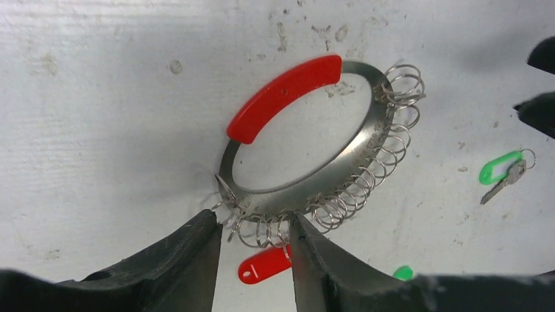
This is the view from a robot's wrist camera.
Getting the plain silver key at 517,169 to the red-tagged key at 268,263 means moving it which way on screen, right or left?
Options: left | right
Answer: left
For the red-tagged key at 268,263 to reach the plain silver key at 517,169, which vertical direction in the image does it need to move?
Options: up | down
Answer: up
